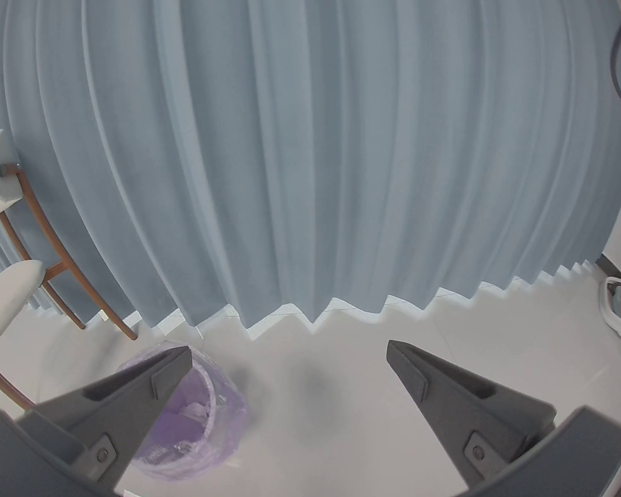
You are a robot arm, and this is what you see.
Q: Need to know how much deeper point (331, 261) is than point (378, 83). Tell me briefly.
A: by 272 millimeters
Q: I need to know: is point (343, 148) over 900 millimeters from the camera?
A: no
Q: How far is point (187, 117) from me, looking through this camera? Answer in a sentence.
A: It's about 300 millimeters away.
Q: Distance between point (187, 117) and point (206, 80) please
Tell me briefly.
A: roughly 78 millimeters
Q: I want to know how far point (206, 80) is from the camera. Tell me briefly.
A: 288 millimeters or so.
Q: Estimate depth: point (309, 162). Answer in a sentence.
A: The depth is 390 millimeters.
